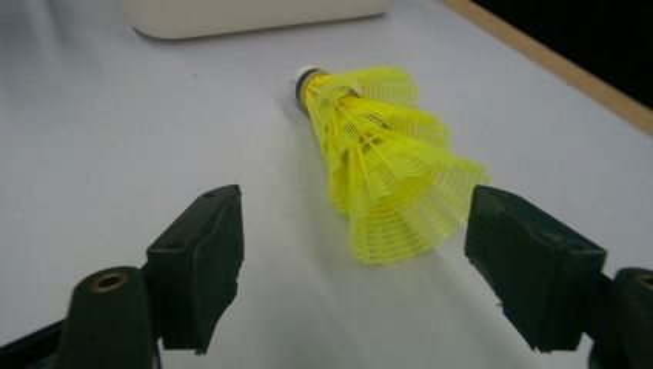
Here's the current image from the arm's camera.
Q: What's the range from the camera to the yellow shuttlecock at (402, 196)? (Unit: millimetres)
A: 172
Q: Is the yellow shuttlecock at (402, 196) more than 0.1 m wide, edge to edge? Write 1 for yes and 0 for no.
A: 0
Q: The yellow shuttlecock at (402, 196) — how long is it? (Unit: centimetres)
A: 9.7
